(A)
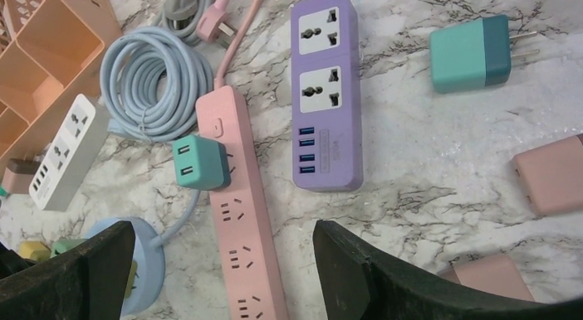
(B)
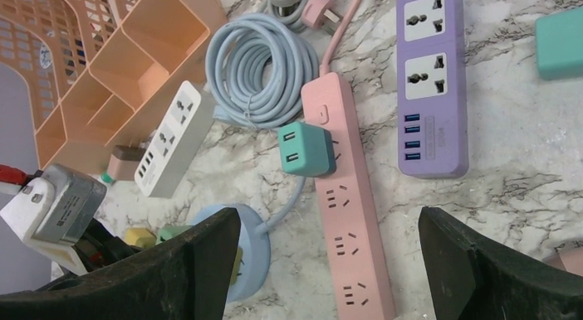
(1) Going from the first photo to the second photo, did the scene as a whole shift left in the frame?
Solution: no
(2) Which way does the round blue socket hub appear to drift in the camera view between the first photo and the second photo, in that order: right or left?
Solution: right
